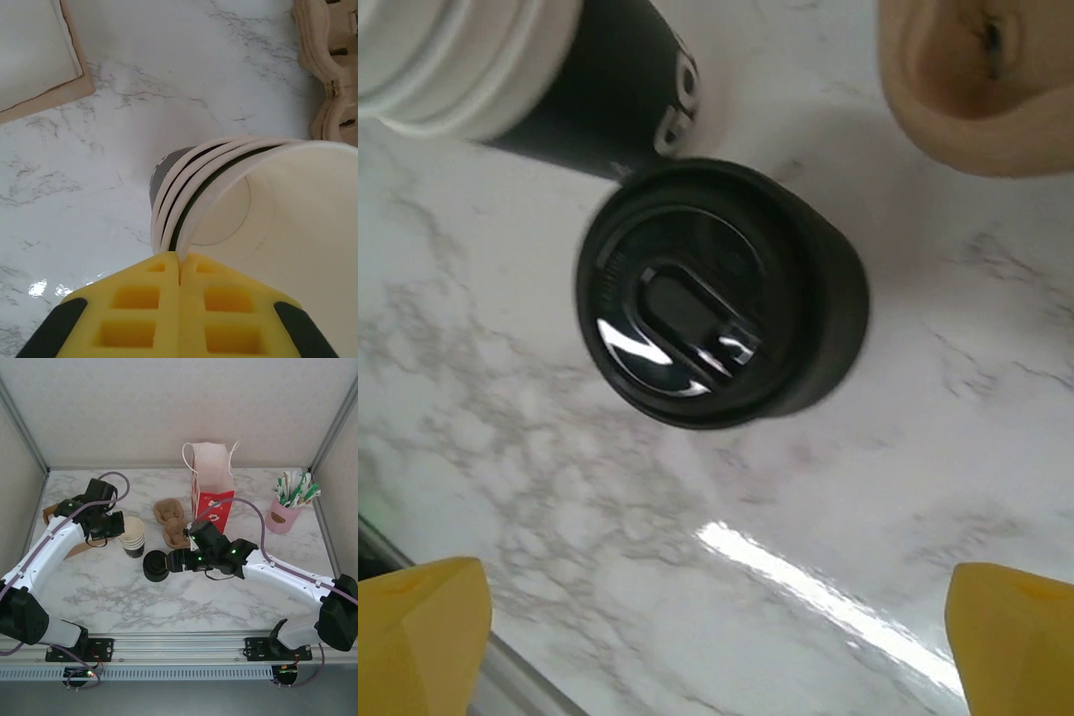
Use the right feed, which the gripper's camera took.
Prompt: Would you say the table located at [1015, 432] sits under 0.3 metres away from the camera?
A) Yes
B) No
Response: A

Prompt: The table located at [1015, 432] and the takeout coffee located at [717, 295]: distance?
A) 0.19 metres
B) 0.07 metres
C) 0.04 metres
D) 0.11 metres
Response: D

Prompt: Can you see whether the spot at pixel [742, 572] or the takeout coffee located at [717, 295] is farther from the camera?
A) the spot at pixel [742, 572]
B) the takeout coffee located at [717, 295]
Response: A

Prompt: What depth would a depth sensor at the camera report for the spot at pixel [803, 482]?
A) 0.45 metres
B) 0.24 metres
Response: B

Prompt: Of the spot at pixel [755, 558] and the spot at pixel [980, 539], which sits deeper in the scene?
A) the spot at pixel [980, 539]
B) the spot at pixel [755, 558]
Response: B

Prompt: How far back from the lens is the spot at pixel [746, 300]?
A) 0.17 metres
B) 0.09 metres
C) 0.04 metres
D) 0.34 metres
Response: A

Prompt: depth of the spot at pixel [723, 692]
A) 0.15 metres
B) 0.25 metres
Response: B

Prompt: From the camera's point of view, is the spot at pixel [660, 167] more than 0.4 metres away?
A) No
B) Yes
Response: A

